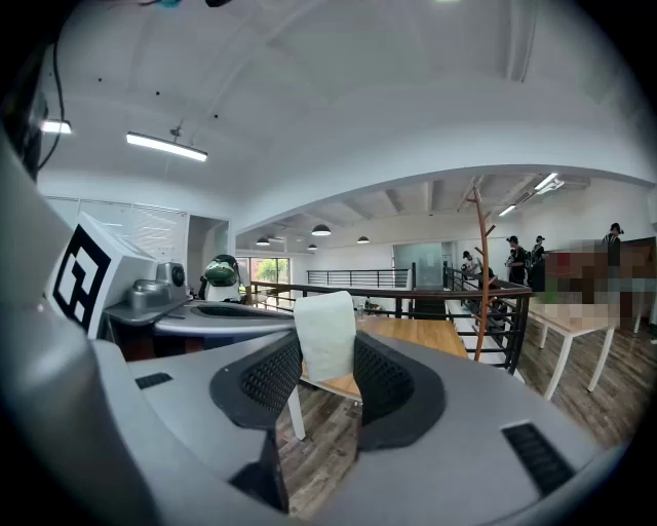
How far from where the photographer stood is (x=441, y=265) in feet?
16.864

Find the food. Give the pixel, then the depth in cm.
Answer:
(325, 333), 9.7 cm

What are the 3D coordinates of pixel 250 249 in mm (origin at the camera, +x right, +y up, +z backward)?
(-3083, 377, -5737)

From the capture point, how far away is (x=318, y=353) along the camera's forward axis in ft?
0.318

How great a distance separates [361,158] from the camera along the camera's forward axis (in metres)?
1.627

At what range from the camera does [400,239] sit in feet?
19.086

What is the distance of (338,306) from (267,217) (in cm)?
278.0

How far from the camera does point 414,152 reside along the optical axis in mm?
1303

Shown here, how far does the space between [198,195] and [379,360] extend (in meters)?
3.800

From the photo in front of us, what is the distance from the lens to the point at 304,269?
25.293 ft

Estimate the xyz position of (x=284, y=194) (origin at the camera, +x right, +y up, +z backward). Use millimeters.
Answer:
(-706, 1018, -2318)

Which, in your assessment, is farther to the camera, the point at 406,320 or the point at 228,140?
the point at 228,140

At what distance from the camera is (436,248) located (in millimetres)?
5260

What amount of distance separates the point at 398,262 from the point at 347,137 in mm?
5262

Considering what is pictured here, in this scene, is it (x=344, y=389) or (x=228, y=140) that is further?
(x=228, y=140)

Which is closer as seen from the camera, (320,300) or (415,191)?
(320,300)

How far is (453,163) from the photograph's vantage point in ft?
3.580

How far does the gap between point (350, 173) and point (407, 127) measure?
2.810 feet
